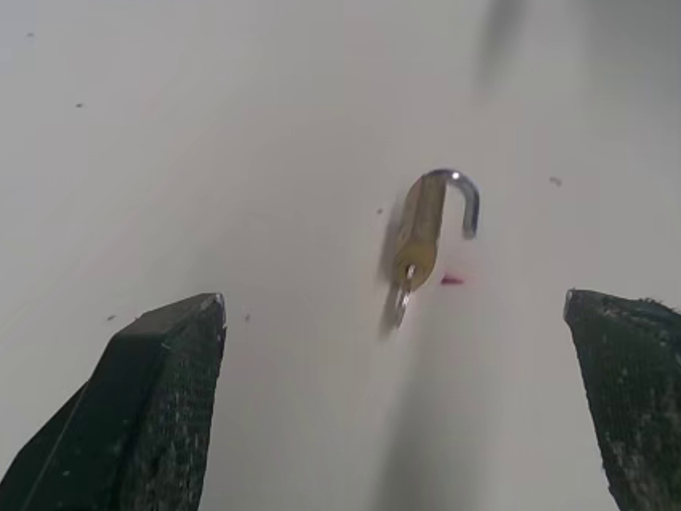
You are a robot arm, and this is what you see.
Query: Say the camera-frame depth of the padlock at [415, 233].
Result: Approximately 17.6cm.
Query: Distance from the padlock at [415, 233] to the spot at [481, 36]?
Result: That's roughly 10.7cm.
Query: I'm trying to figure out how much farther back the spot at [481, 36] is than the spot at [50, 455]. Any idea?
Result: The spot at [481, 36] sits 17.7cm further back.
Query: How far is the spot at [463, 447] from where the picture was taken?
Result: Depth: 14.5cm.
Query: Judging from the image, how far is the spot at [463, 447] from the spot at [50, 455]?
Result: ~10.3cm
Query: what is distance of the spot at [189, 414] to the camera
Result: Roughly 8.2cm.
